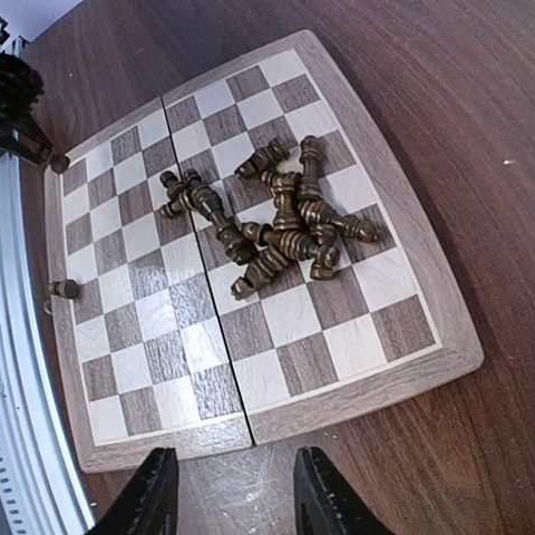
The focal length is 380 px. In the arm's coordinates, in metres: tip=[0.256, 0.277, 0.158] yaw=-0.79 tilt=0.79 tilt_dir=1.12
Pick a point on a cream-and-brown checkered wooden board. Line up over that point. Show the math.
Cream-and-brown checkered wooden board: at (168, 350)
Where the gripper would land: (304, 423)
Error right in the image ≈ -0.087 m
Error up in the image ≈ 0.047 m
Image right, in the arm's axes = (cos(yaw), sin(yaw)) = (cos(-0.79), sin(-0.79)) = (0.704, -0.710)
Image up, in the arm's axes = (-sin(yaw), cos(yaw)) = (0.710, 0.704)
Move = error right × image right + error up × image up = -0.087 × (0.704, -0.710) + 0.047 × (0.710, 0.704) = (-0.028, 0.095) m
Goal = tip + move = (0.256, 0.277) + (-0.028, 0.095) = (0.228, 0.372) m
Distance to move = √((-0.028)² + 0.095²) = 0.099 m
Lined up to begin with (within 0.02 m)? 0.099 ≥ 0.02, so no
